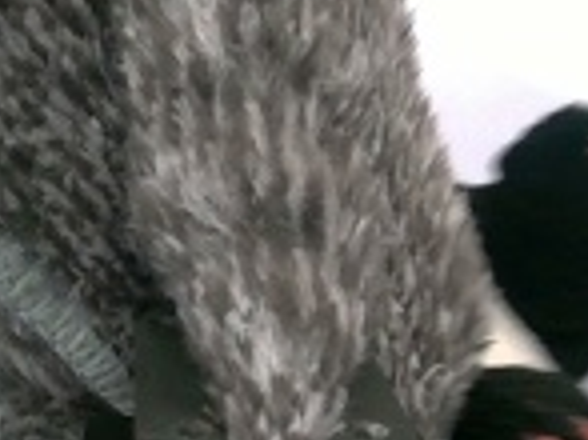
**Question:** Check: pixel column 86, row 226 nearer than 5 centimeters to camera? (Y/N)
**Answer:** N.

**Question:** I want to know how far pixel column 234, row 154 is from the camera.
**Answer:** ~9.1 centimeters.

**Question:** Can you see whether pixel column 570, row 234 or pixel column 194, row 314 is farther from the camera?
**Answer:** Pixel column 570, row 234.

